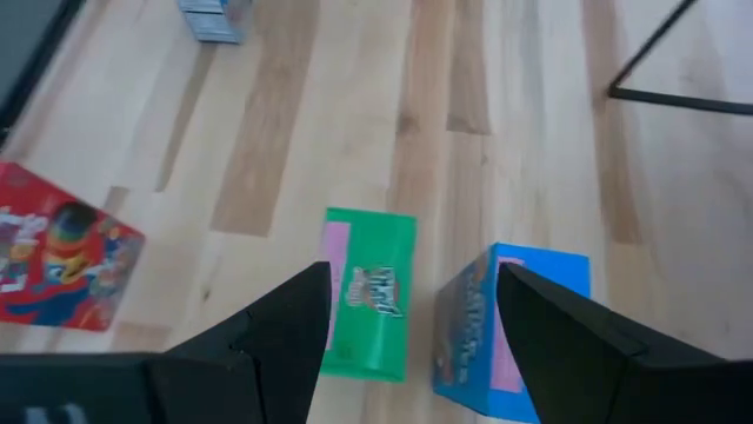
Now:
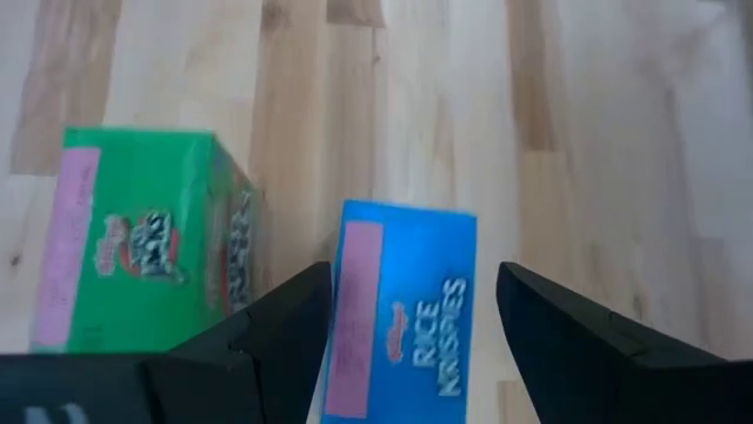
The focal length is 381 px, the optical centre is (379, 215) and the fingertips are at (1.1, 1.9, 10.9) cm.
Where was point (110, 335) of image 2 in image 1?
[355, 349]
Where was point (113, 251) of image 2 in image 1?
[358, 291]
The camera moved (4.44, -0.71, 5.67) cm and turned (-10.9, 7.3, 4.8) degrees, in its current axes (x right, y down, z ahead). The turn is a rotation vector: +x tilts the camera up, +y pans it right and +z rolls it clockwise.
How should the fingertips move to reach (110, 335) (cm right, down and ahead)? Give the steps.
In image 1: (355, 349)
Lens distortion: small
Corrected for the turn = (355, 349) rotated by (10.9, -7.3, -4.8) degrees = (316, 277)
Disparity in x = 316 - 110 = 206 px
Pixels from centre = 316 - 379 = -63 px
Depth = (focal length * move right - pixels from centre * move ahead) / disparity = (381 * 4.44 - (-63) * 5.67) / 206 = (1691.64 - (-357.21)) / 206 = 2048.85 / 206 = 9.9 cm
Right of the camera = (x - centre x) * depth / focal length = (110 - 379) * 9.9 / 381 = -7.0 cm
Down from the camera = (y - centre y) * depth / focal length = (335 - 215) * 9.9 / 381 = 3.1 cm
Offset = (right, down, depth) - fingertips = (-7.0, 3.1, 9.9) - (1.1, 1.9, 10.9) = (-8.1, 1.2, -1.0) cm
Would the fingertips close on that exact spot? no
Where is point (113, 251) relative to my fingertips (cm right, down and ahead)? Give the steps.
In image 1: (358, 291)
Lens distortion: small
Corrected for the turn = (358, 291) rotated by (10.9, -7.3, -4.8) degrees = (313, 222)
Disparity in x = 313 - 113 = 200 px
Pixels from centre = 313 - 379 = -66 px
Depth = (focal length * move right - pixels from centre * move ahead) / disparity = (381 * 4.44 - (-66) * 5.67) / 200 = (1691.64 - (-374.22)) / 200 = 2065.86 / 200 = 10.3 cm
Right of the camera = (x - centre x) * depth / focal length = (113 - 379) * 10.3 / 381 = -7.2 cm
Down from the camera = (y - centre y) * depth / focal length = (251 - 215) * 10.3 / 381 = 1.0 cm
Offset = (right, down, depth) - fingertips = (-7.2, 1.0, 10.3) - (1.1, 1.9, 10.9) = (-8.3, -0.9, -0.6) cm
Would the fingertips close on that exact spot? no
